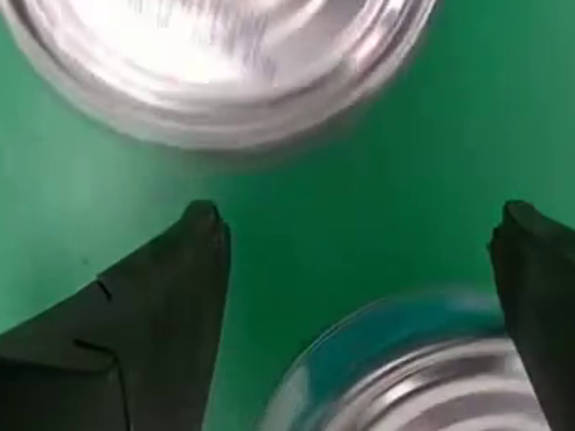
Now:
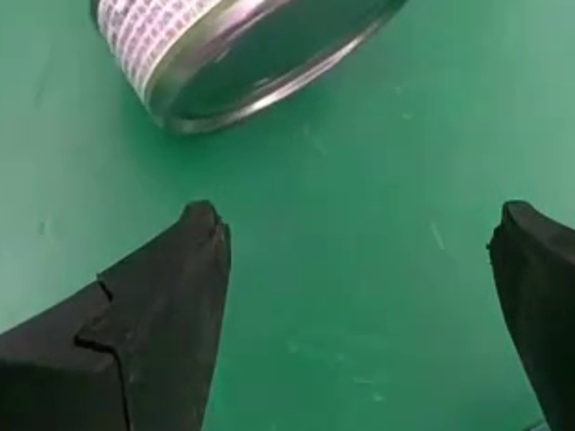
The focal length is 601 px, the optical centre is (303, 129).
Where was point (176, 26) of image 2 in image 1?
moved
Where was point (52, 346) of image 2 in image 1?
on the gripper
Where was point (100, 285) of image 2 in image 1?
on the gripper
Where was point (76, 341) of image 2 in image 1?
on the gripper
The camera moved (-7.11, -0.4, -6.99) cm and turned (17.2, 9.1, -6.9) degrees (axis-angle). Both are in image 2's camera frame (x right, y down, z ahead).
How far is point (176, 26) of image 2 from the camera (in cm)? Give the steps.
Same point in image 1: it moved, so can't triangulate
Depth by eye: about 13.2 cm
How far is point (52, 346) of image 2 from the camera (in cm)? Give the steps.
Same point in image 1: it moves with the camera, so can't triangulate
Depth by eye: about 5.8 cm
